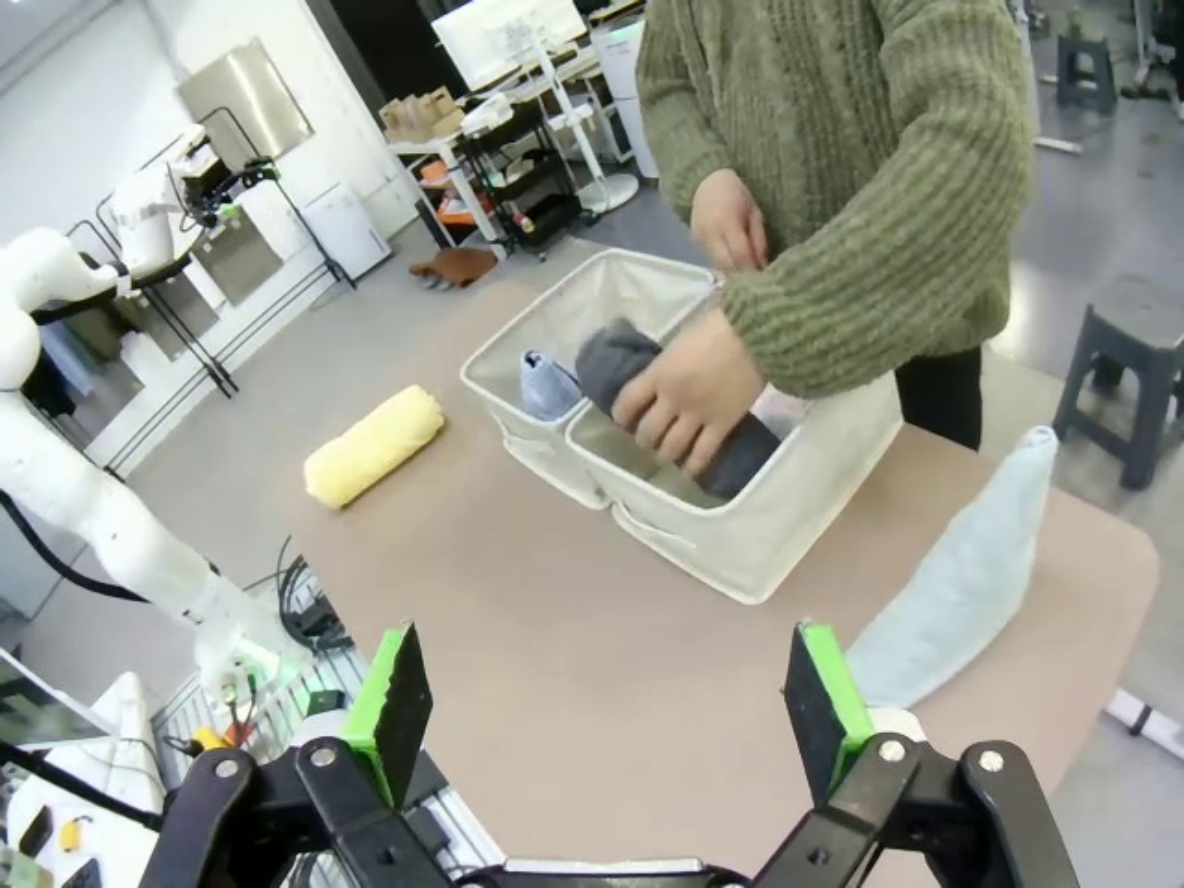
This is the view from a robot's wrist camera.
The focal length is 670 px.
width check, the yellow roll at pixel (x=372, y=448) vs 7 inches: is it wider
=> no
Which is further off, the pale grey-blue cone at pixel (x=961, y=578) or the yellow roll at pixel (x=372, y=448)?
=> the yellow roll
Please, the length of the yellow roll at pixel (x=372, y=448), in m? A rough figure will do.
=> 0.24 meters
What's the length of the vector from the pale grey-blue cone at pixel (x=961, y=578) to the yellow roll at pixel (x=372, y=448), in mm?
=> 786 millimeters
